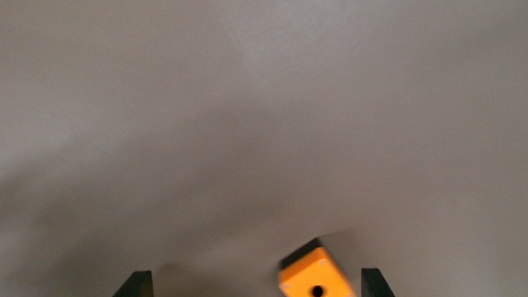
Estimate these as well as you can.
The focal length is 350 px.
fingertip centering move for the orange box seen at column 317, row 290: 3 inches to the right, 7 inches down
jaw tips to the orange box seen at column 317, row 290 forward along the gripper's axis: 12 inches
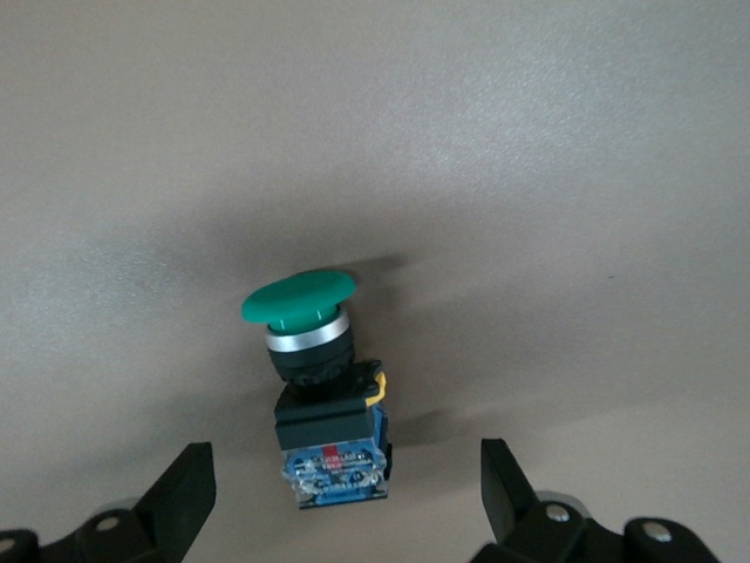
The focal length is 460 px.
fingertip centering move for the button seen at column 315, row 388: 0 inches to the left, 1 inch up
